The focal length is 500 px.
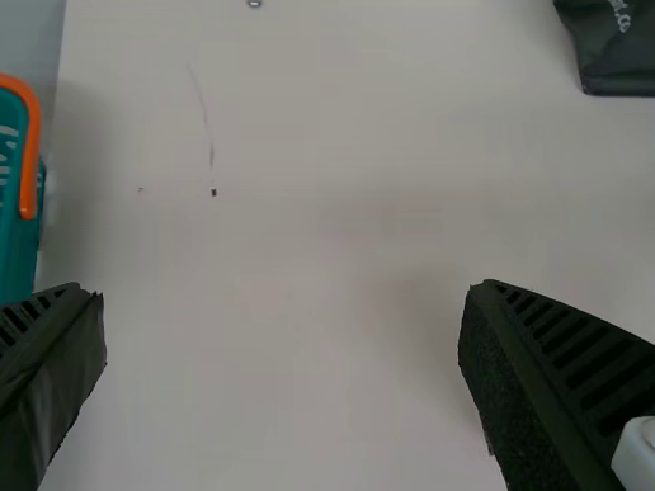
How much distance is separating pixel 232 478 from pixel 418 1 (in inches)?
18.17

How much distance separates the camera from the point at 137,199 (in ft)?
1.242

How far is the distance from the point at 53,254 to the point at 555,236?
1.304 ft

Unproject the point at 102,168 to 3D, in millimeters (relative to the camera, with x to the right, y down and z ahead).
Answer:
(-177, -61, 384)

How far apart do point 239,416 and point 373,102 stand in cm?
28.7

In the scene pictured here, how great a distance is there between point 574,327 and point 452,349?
287 millimetres

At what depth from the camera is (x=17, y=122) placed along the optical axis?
1.207 ft

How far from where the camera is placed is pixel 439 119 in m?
0.449

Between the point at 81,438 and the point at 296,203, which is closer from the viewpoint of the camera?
the point at 81,438

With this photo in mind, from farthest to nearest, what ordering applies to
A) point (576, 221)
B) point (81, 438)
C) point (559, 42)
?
point (559, 42), point (576, 221), point (81, 438)

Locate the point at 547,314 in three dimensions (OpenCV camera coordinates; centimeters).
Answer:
(4.4, 1.4, 9.9)

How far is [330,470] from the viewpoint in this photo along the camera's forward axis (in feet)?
1.074

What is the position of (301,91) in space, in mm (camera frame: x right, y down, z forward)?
(-23, -135, 438)

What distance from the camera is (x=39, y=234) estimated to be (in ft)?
1.173

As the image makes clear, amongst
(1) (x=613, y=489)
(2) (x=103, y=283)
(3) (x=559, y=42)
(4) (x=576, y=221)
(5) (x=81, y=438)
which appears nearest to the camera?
(1) (x=613, y=489)

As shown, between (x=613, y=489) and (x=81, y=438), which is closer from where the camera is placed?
(x=613, y=489)

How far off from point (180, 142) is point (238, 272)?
121mm

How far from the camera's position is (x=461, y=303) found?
0.385 meters

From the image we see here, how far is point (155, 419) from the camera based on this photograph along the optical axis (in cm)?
32.4

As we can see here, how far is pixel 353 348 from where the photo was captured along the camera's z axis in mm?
360

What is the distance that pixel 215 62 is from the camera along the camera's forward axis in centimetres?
43.5

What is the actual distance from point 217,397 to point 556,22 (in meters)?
0.494
